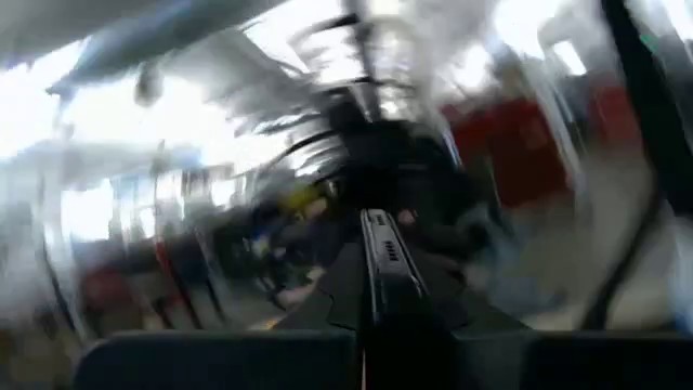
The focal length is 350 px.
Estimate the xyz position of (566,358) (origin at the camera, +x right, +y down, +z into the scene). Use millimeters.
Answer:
(23, 17, 36)

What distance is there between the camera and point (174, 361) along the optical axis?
3.5cm

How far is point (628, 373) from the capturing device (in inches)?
1.41

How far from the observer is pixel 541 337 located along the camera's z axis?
0.128 ft

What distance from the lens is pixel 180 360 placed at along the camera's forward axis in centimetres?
3.5

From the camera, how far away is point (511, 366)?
0.046 meters

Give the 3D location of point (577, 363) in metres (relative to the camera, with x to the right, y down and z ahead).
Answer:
(0.024, 0.017, 0.036)

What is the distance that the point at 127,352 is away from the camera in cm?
3.4

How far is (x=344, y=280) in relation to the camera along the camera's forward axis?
0.258 feet

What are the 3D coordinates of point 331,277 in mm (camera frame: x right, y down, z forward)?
(-4, 18, 79)

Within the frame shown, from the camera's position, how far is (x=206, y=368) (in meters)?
0.035

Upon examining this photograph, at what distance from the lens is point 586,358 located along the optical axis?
0.116ft
